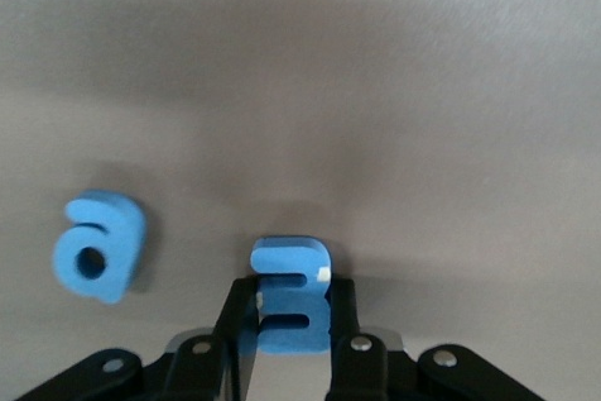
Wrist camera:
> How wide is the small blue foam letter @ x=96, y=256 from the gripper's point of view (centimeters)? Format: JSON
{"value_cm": 2.3}
